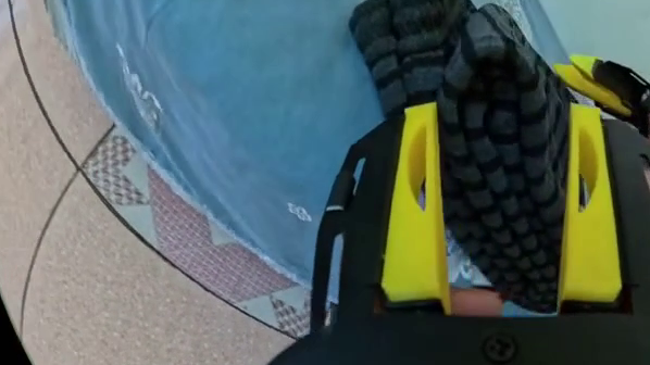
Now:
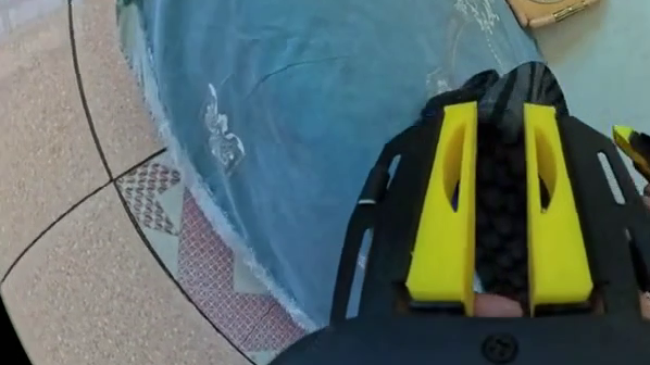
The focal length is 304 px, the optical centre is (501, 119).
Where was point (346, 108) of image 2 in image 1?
[241, 36]
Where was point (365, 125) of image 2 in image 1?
[269, 53]
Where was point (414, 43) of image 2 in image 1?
out of view
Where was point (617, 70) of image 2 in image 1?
out of view
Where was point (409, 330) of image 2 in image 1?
on the gripper
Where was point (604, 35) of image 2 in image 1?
out of view
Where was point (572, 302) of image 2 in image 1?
on the gripper
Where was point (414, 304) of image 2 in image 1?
on the gripper
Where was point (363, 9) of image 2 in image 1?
out of view
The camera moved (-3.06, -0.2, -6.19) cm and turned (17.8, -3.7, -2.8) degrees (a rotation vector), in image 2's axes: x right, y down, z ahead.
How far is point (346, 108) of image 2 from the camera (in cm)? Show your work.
In image 1: (241, 36)
Lens distortion: too large to triangulate
Estimated depth ≈ 24.1 cm
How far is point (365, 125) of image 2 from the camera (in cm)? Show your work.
In image 1: (269, 53)
Lens distortion: too large to triangulate
Estimated depth ≈ 25.6 cm
